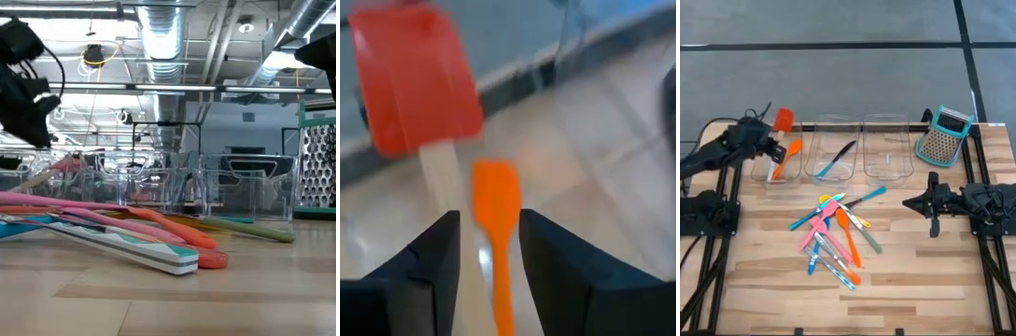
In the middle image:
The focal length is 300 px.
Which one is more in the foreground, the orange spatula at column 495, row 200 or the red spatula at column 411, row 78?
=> the red spatula
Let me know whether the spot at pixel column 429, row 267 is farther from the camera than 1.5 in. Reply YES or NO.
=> YES
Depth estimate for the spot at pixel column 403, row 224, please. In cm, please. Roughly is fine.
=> 23 cm
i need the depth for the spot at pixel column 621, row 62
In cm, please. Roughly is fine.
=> 33 cm
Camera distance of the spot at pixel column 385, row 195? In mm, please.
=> 235 mm
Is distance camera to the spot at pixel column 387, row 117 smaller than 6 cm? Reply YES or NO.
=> NO
